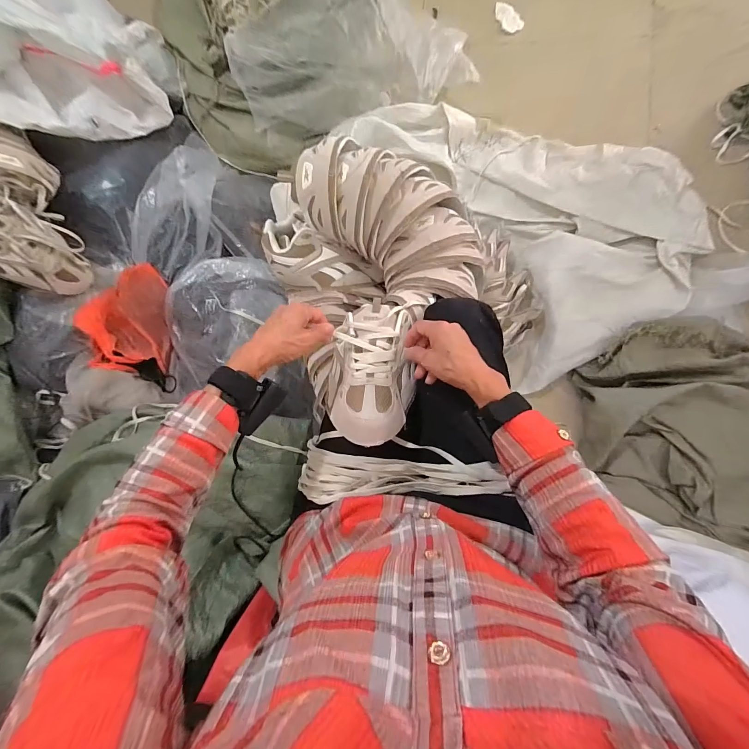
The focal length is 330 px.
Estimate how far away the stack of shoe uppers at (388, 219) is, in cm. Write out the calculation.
Opposite edges: (316, 144), (473, 297)
Actual span ≈ 35.1 cm
Apparent span = √((473 - 316)² + (297 - 144)²) = 219 px
Distance = focal length × actual span / apparent span = 330 × 35.1 / 219 = 52.9 cm
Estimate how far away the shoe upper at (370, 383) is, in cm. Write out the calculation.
Opposite edges: (380, 304), (367, 447)
Actual span ≈ 20.8 cm
Apparent span = √((380 - 367)² + (447 - 304)²) = 144 px
Distance = focal length × actual span / apparent span = 330 × 20.8 / 144 = 47.7 cm
